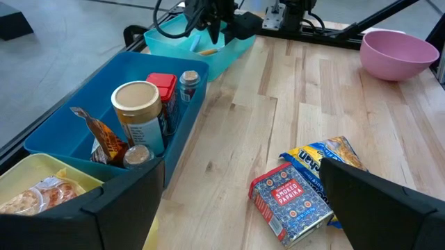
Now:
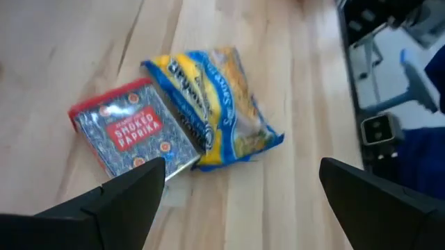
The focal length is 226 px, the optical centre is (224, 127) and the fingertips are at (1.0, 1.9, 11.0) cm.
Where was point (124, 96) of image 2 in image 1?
[278, 173]
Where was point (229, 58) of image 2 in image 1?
[341, 144]
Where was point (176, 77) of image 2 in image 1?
[305, 161]
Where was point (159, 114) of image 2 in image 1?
[300, 183]
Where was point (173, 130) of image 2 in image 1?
[311, 194]
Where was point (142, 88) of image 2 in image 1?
[288, 168]
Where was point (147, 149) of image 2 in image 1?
[296, 205]
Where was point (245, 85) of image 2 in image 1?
[358, 162]
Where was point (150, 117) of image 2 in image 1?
[295, 185]
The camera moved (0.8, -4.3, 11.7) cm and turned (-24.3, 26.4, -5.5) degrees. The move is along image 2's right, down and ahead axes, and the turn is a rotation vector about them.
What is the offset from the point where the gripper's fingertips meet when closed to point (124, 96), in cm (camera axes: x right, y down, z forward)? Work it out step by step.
Same point in image 1: (278, 173)
Lens distortion: small
With the camera's turn undone = (278, 173) rotated by (24.3, -26.4, 5.5) degrees = (171, 74)
Disparity in x = 171 - 124 = 47 px
Pixels from centre = 171 - 224 = -53 px
Depth = (focal length * move right - pixels from centre * move ahead) / disparity = (226 * 0.8 - (-53) * 11.7) / 47 = (180.8 - (-620.1)) / 47 = 800.9 / 47 = 17.0 cm
Right of the camera = (x - centre x) * depth / focal length = (124 - 224) * 17.0 / 226 = -7.5 cm
Down from the camera = (y - centre y) * depth / focal length = (96 - 127) * 17.0 / 226 = -2.3 cm
Offset = (right, down, depth) - fingertips = (-7.5, -2.3, 17.0) - (1.0, 1.9, 11.0) = (-8.5, -4.2, 6.0) cm
Would closing now pinch that exact spot? no
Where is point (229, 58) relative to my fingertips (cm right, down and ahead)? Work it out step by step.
Same point in image 1: (341, 144)
Lens distortion: small
With the camera's turn undone = (341, 144) rotated by (24.3, -26.4, 5.5) degrees = (232, 53)
Disparity in y = 53 - 58 = -5 px, too small to triangulate
Depth ~ 25.5 cm
Right of the camera = (x - centre x) * depth / focal length = (229 - 224) * 25.5 / 226 = 0.6 cm
Down from the camera = (y - centre y) * depth / focal length = (58 - 127) * 25.5 / 226 = -7.8 cm
Offset = (right, down, depth) - fingertips = (0.6, -7.8, 25.5) - (1.0, 1.9, 11.0) = (-0.4, -9.7, 14.5) cm
Would closing now pinch that exact spot? no
